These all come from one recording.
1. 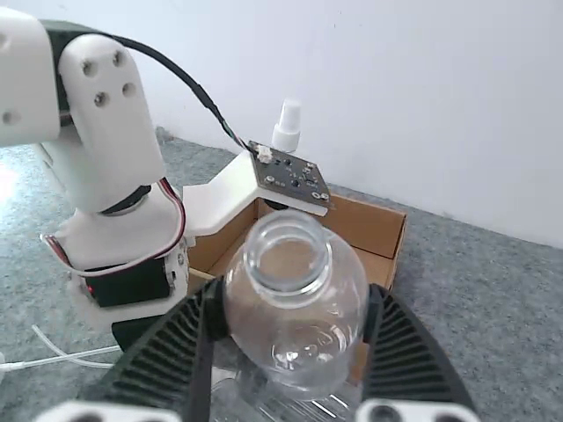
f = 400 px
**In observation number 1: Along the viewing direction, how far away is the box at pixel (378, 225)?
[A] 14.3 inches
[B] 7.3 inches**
A

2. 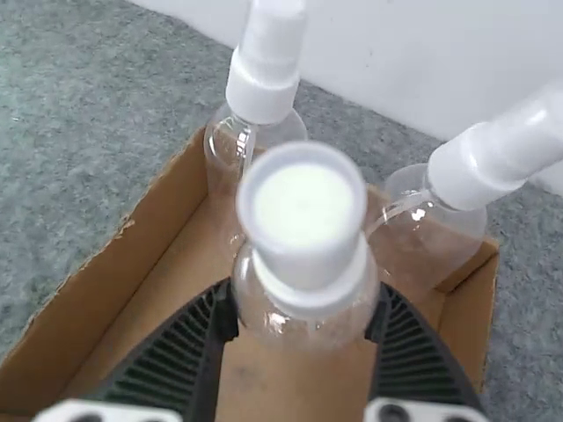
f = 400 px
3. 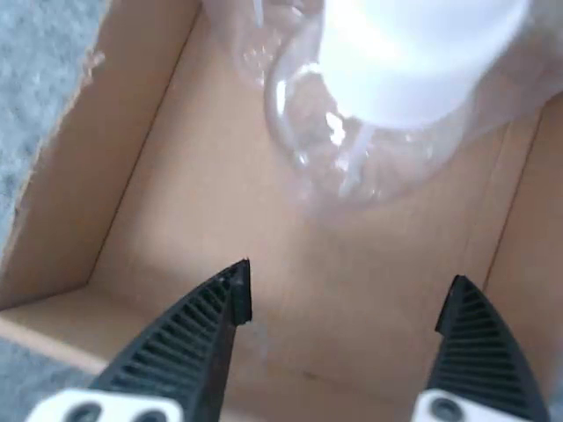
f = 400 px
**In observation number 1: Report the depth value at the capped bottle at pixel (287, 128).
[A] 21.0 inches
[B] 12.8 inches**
B

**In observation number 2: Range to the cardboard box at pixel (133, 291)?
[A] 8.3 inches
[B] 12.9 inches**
A

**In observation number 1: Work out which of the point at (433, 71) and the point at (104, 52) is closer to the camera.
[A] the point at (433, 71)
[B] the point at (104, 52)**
B

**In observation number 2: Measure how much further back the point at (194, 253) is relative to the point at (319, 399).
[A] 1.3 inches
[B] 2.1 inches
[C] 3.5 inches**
A

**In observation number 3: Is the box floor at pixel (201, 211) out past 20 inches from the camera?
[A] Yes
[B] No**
B

